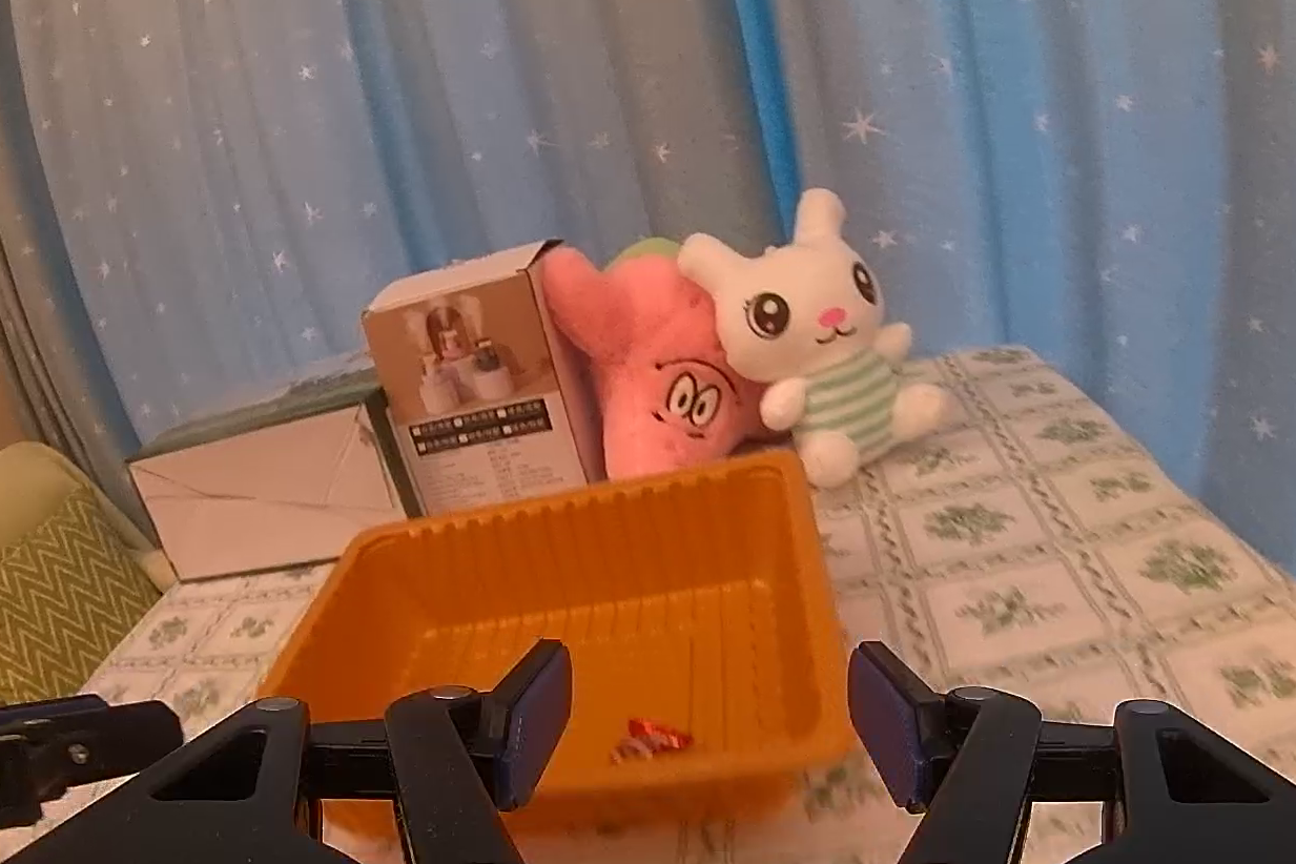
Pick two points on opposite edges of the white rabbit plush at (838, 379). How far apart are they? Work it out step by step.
Real size ≈ 15.4 cm
Edges: (767, 250), (879, 454)
Size in pixels = √((879 − 767)² + (454 − 250)²) = 233 px
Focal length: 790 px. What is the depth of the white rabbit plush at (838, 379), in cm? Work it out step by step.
Depth = focal length × real size / size in pixels = 790 × 15.4 / 233 = 52.2 cm
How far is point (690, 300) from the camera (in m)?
0.540
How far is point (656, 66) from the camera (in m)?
0.620
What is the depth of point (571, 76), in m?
0.703
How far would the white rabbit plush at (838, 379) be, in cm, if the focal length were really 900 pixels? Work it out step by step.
Depth = focal length × real size / size in pixels = 900 × 15.4 / 233 = 59.5 cm
